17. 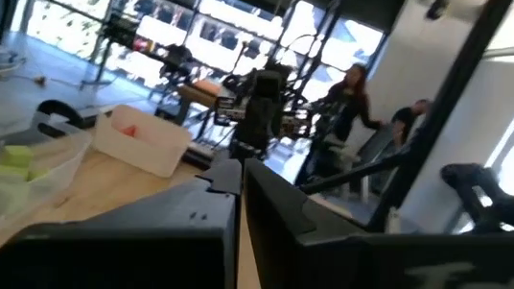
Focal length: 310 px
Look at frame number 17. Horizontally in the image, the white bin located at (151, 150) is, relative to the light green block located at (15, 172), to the right.
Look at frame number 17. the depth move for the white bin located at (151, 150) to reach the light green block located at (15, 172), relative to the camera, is closer
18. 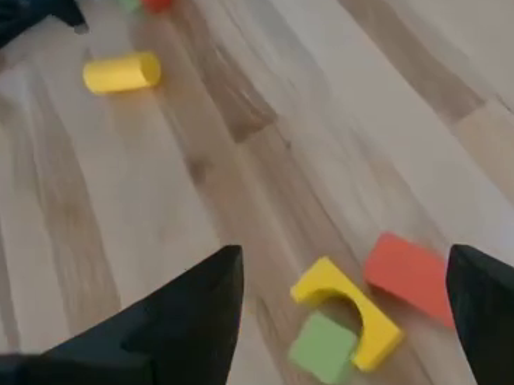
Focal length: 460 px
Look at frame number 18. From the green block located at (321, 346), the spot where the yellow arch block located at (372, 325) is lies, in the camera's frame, 27 mm to the right, 13 mm up and 3 mm back.
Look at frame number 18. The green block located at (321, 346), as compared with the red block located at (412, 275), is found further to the left in the image.
